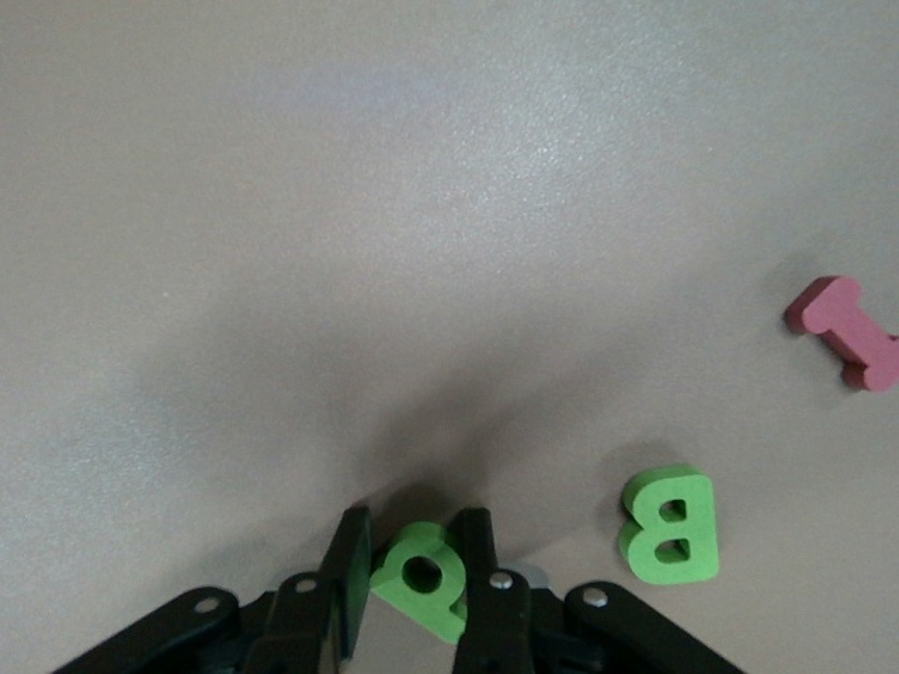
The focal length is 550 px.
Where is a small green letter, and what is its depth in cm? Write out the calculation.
Pixel: (669, 544)
Opposite edges: (662, 468), (671, 582)
Apparent span = sqrt((671 - 662)^2 + (582 - 468)^2) = 114 px
Real span ≈ 3.2 cm
Depth = focal length * real span / apparent span = 550 * 3.2 / 114 = 15.4 cm
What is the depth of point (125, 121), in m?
0.142
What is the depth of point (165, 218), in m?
0.145
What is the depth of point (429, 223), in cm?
14.5
